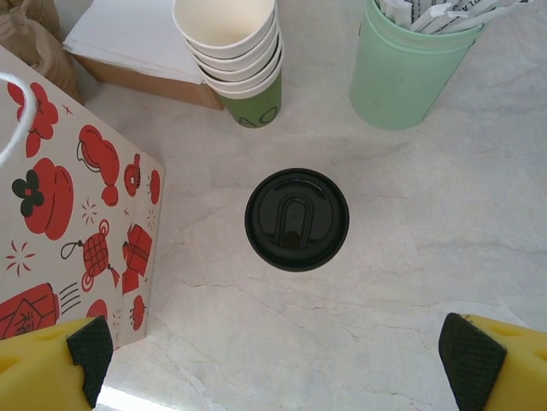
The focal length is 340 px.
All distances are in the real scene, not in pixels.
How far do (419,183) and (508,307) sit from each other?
0.519ft

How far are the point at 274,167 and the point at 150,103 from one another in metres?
0.202

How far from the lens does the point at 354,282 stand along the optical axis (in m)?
0.373

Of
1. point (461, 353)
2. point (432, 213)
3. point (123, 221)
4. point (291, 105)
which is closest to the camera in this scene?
point (461, 353)

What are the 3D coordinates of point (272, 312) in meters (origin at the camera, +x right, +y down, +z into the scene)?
(0.003, 0.119, 0.376)

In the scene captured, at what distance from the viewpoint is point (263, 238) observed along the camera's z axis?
0.275m

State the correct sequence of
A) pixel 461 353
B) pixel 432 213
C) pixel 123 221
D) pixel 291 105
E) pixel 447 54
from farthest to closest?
pixel 291 105 > pixel 432 213 > pixel 123 221 > pixel 447 54 > pixel 461 353

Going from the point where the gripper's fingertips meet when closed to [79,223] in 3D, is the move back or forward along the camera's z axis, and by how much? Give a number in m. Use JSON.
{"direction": "forward", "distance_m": 0.180}

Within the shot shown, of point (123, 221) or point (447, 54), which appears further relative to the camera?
point (123, 221)

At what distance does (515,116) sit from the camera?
398 millimetres

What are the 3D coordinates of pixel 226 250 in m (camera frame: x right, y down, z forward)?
(-0.051, 0.052, 0.401)

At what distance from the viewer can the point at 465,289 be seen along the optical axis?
358 millimetres

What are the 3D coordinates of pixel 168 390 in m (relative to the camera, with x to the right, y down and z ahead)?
(-0.112, 0.204, 0.369)

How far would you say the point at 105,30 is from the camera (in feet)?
1.406

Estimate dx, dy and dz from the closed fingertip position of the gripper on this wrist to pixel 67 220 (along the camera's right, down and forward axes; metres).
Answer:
(-0.158, -0.024, 0.167)

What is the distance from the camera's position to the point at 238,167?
0.425 metres

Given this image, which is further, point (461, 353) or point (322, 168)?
point (322, 168)

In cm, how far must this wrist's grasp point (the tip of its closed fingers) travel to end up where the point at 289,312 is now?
29.4

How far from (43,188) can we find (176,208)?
192 mm

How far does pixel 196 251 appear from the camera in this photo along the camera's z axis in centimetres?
40.5

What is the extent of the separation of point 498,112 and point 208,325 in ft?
1.398

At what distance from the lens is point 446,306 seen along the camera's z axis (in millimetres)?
356

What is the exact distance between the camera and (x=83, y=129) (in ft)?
0.907

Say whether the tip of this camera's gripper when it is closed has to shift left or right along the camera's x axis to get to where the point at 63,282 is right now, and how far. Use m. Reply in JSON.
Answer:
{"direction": "left", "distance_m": 0.160}

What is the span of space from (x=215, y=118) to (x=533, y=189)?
389 mm

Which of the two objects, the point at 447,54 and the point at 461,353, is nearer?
the point at 461,353

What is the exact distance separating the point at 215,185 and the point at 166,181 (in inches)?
2.63
